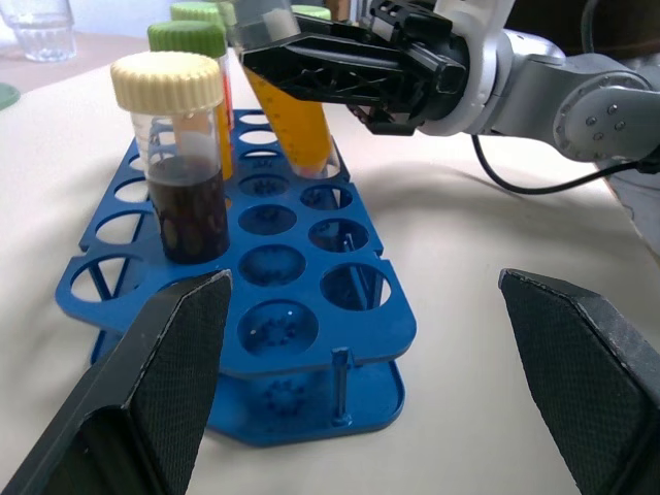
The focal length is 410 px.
Question: Give me the difference in range between pixel (322, 97) and pixel (196, 170), the first being farther.
Answer: 30 mm

Question: Give me the difference in range between pixel (39, 253) and pixel (184, 183), the first being farther.
Answer: 88 mm

Question: Give me the difference in range between pixel (601, 94) and pixel (289, 88), the first being farther.
Answer: 47 mm

Question: What's the camera depth reading for pixel (264, 146)?
Answer: 266 mm

